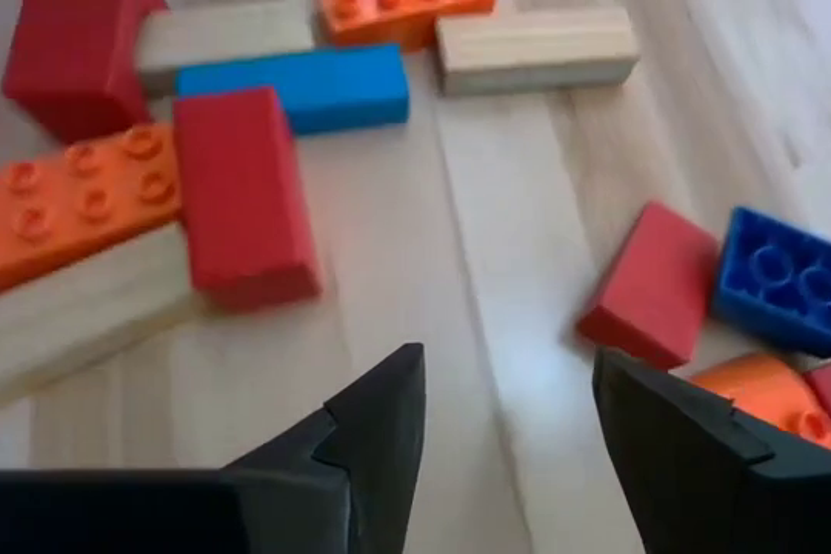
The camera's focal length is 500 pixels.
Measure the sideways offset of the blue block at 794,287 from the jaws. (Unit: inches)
For the blue block at 794,287: 3.6 in right.
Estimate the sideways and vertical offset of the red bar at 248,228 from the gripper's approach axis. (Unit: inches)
Move 2.7 in left and 0.8 in up.
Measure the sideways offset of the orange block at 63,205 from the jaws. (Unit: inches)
For the orange block at 63,205: 5.0 in left.
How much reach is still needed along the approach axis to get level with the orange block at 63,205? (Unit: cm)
That'd be 4.5 cm.
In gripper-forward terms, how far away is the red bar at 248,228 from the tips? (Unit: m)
0.035 m from the fingertips.
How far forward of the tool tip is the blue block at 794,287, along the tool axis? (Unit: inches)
1.9 in from the fingertips.
